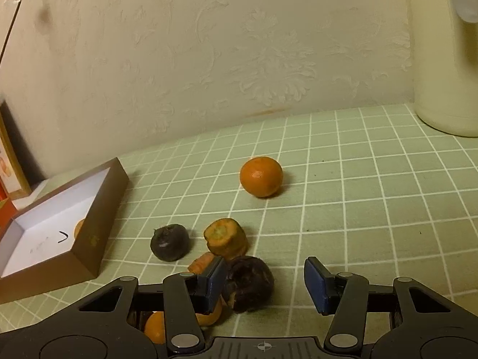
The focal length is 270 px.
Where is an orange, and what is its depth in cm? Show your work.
Pixel: (261, 173)
Edges: (242, 166), (280, 185)
Size in pixels = √((280 - 242)² + (185 - 166)²) = 42 px
Physical size ≈ 4.2 cm
Distance = focal length × physical size / size in pixels = 270 × 4.2 / 42 = 27.0 cm
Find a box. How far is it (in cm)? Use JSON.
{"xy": [34, 237], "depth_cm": 37.2}
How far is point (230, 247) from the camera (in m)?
0.214
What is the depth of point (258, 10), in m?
0.336
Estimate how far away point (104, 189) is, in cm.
32.5
